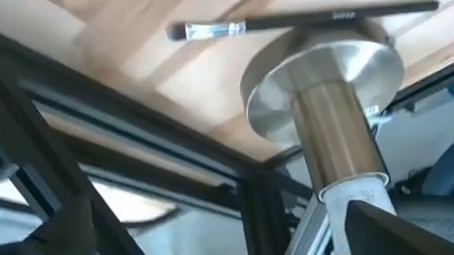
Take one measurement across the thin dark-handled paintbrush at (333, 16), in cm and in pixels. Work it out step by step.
Physical size ~ 14.5 cm
Edge pixels: (166, 33), (438, 6)
Size in pixels = sqrt((438 - 166)**2 + (33 - 6)**2) = 273 px
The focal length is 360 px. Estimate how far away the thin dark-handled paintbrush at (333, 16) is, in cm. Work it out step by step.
Distance from the camera = focal length * physical size / size in pixels = 360 * 14.5 / 273 = 19.1 cm
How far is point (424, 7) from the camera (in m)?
0.189
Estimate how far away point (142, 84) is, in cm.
20.9
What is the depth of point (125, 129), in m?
0.211
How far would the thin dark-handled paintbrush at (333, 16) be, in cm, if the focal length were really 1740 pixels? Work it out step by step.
Distance from the camera = focal length * physical size / size in pixels = 1740 * 14.5 / 273 = 92.4 cm
